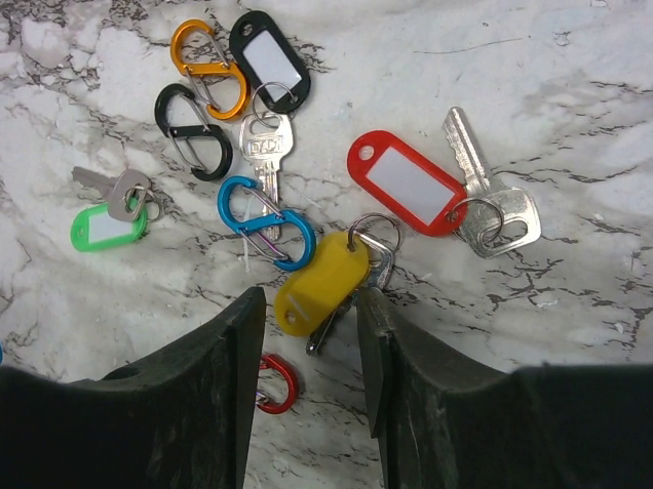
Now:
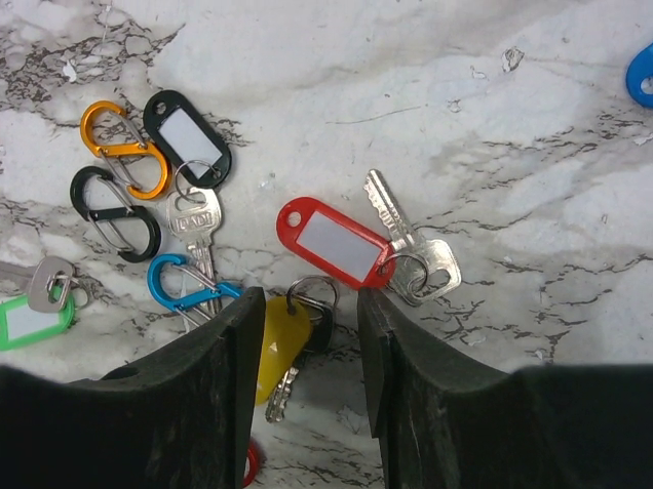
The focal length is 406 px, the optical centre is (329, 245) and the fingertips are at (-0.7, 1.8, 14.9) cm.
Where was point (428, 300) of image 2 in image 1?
[499, 252]
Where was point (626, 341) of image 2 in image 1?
out of view
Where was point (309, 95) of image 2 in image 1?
[399, 22]
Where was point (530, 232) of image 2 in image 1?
[631, 188]
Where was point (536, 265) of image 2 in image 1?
[632, 226]
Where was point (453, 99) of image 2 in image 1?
[562, 31]
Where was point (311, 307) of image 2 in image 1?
[371, 247]
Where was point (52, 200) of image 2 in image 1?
[138, 116]
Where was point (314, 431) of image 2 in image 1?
[356, 371]
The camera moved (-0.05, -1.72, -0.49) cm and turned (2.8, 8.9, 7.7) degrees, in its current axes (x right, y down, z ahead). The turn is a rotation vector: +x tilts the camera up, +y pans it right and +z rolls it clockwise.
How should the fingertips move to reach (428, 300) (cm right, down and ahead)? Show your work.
Same point in image 1: (499, 252)
Lens distortion: small
With the camera's turn undone = (499, 252) rotated by (-2.8, -8.9, -7.7) degrees = (430, 253)
Shift in y = 253 − 300 = -47 px
Pixels from centre = 253 − 245 = 8 px
Depth = (focal length × move down − pixels from centre × move ahead) / shift = (406 × (-1.72) − 8 × (-0.49)) / (-47) = (-698.32 − (-3.92)) / (-47) = -694.4 / (-47) = 14.8 cm
Right of the camera = (x − centre x) × depth / focal length = (428 − 329) × 14.8 / 406 = 3.6 cm
Down from the camera = (y − centre y) × depth / focal length = (300 − 245) × 14.8 / 406 = 2.0 cm
Offset = (right, down, depth) − fingertips = (3.6, 2.0, 14.8) − (-0.7, 1.8, 14.9) = (4.3, 0.2, -0.1) cm
Is that point where the fingertips would close? maybe
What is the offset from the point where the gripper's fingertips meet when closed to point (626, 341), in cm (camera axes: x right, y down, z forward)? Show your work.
Same point in image 1: out of view, so can't triangulate
Estimated depth ≈ 13.5 cm
Right of the camera ≈ 10.1 cm
Down from the camera ≈ 3.2 cm
Offset = (right, down, depth) − fingertips = (10.1, 3.2, 13.5) − (-0.7, 1.8, 14.9) = (10.8, 1.4, -1.4) cm
Is that point where the fingertips would close? no
